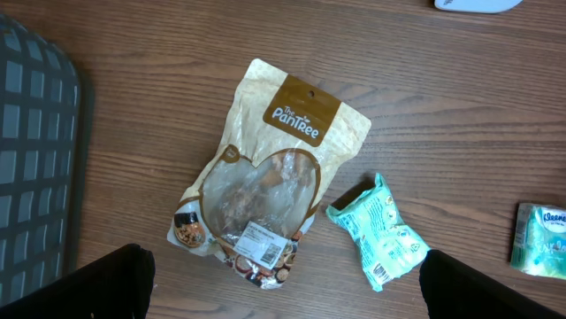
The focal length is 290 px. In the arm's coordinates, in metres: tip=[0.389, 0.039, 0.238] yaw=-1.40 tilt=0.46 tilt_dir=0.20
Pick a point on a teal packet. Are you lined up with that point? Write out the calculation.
Teal packet: pixel (392, 247)
Where the gripper would land: (286, 191)
Gap right in the image ≈ 0.117 m
Gap up in the image ≈ -0.060 m
Image right, in the arm's axes = (cos(yaw), sin(yaw)) = (cos(-1.40), sin(-1.40)) = (0.170, -0.985)
Image up, in the arm's axes = (-sin(yaw), cos(yaw)) = (0.985, 0.170)
Move = gap right * image right + gap up * image up = 0.117 * (0.170, -0.985) + (-0.060) * (0.985, 0.170) = (-0.039, -0.125) m
New position = tip + move = (0.389, 0.039) + (-0.039, -0.125) = (0.350, -0.086) m
Length of the move = sqrt((-0.039)^2 + (-0.125)^2) = 0.131 m
Lined up (within 0.02 m)? 0.131 >= 0.02, so no
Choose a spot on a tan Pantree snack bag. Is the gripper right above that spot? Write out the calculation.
Tan Pantree snack bag: pixel (295, 132)
Where the gripper would land: (286, 191)
Gap right in the image ≈ 0.010 m
Gap up in the image ≈ 0.063 m
Image right, in the arm's axes = (cos(yaw), sin(yaw)) = (cos(-1.40), sin(-1.40)) = (0.170, -0.985)
Image up, in the arm's axes = (-sin(yaw), cos(yaw)) = (0.985, 0.170)
Move = gap right * image right + gap up * image up = 0.010 * (0.170, -0.985) + 0.063 * (0.985, 0.170) = (0.064, 0.001) m
New position = tip + move = (0.389, 0.039) + (0.064, 0.001) = (0.453, 0.040) m
Length of the move = sqrt(0.064^2 + 0.001^2) = 0.064 m
Lined up (within 0.02 m)? 0.064 >= 0.02, so no
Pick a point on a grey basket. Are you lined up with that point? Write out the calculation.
Grey basket: pixel (40, 83)
Where the gripper would land: (286, 191)
Gap right in the image ≈ -0.215 m
Gap up in the image ≈ 0.099 m
Image right, in the arm's axes = (cos(yaw), sin(yaw)) = (cos(-1.40), sin(-1.40)) = (0.170, -0.985)
Image up, in the arm's axes = (-sin(yaw), cos(yaw)) = (0.985, 0.170)
Move = gap right * image right + gap up * image up = -0.215 * (0.170, -0.985) + 0.099 * (0.985, 0.170) = (0.061, 0.229) m
New position = tip + move = (0.389, 0.039) + (0.061, 0.229) = (0.450, 0.268) m
Length of the move = sqrt(0.061^2 + 0.229^2) = 0.237 m
Lined up (within 0.02 m)? 0.237 >= 0.02, so no
